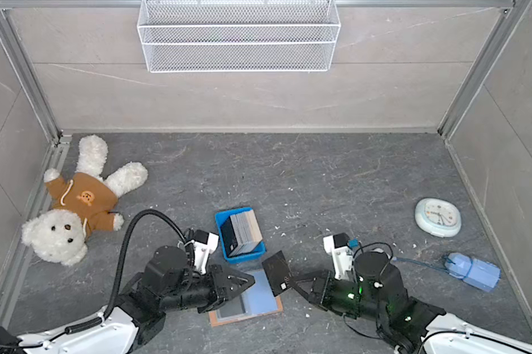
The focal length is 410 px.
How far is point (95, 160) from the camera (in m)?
1.03
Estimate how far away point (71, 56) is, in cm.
107.6
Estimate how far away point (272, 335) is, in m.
0.86
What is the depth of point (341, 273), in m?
0.76
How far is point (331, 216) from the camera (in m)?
1.06
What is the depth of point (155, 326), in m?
0.65
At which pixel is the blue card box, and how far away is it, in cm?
(239, 228), 96.4 cm
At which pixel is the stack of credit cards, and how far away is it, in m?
(241, 232), 0.954 m
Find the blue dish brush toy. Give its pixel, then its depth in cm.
(468, 269), 90.2 cm
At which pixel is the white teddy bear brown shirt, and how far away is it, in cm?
(85, 201), 97.8 cm
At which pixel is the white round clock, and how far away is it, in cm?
(436, 217), 101.1 cm
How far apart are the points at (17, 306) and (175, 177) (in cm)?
47.6
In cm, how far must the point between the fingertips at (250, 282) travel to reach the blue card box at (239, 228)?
18.1
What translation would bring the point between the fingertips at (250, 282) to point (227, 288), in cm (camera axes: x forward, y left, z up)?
-5.9, 4.3, 0.5
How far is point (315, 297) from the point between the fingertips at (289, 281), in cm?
10.1
